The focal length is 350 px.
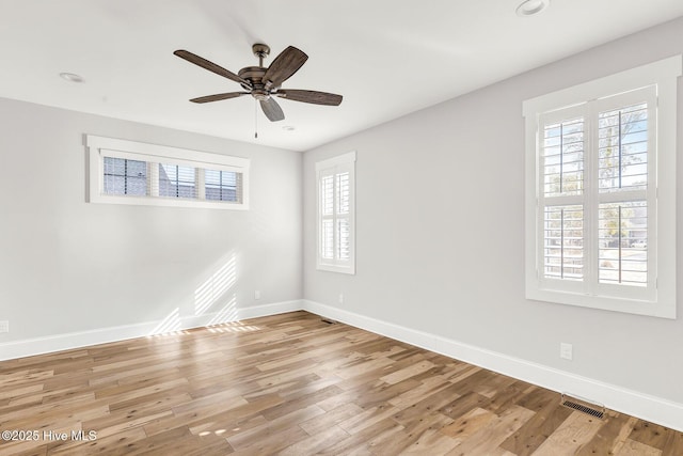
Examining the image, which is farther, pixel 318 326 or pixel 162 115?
pixel 318 326

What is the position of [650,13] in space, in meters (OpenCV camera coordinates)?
(2.06, -1.43, 2.32)

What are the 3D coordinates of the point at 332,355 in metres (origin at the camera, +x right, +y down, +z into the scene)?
(-0.10, 1.41, 3.86)

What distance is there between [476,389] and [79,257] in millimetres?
4559

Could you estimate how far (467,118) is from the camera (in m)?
3.63

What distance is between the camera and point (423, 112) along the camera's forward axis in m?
4.09

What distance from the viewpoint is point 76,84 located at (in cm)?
340

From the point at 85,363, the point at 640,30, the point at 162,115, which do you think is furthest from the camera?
the point at 162,115

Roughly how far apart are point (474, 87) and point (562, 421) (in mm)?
2974

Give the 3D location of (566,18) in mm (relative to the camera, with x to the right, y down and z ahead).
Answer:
(1537, -1431, 2375)

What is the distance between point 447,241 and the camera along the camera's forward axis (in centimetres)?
382

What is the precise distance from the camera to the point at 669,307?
2375mm

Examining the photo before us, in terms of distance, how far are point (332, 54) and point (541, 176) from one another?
209 centimetres

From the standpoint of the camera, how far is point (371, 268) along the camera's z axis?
188 inches

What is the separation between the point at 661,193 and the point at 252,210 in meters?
4.81

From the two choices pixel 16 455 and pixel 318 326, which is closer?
pixel 16 455

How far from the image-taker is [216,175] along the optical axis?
521 centimetres

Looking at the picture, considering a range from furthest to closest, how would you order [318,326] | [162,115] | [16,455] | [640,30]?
1. [318,326]
2. [162,115]
3. [640,30]
4. [16,455]

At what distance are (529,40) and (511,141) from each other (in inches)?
35.1

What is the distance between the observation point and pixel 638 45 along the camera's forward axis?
2.55 meters

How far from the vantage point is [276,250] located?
584 centimetres

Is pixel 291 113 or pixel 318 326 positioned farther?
pixel 318 326

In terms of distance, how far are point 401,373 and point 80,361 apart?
3359 millimetres
